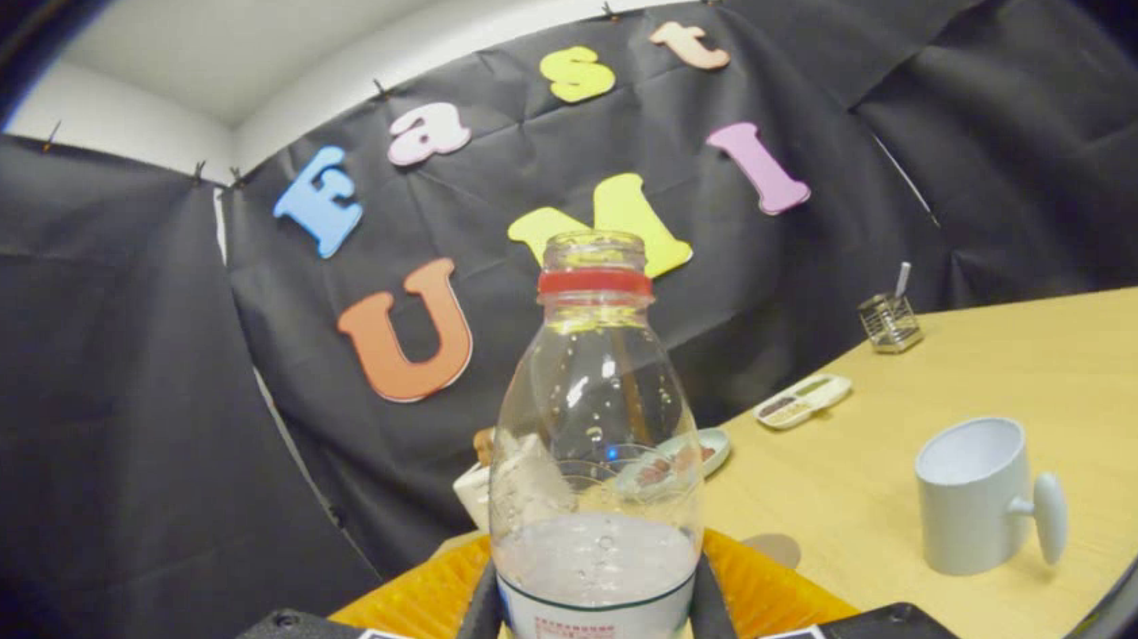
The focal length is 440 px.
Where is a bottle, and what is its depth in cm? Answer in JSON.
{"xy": [595, 445], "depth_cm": 9.9}
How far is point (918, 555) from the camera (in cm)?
22.0
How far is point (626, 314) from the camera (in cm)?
11.2
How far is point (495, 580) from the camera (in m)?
0.11
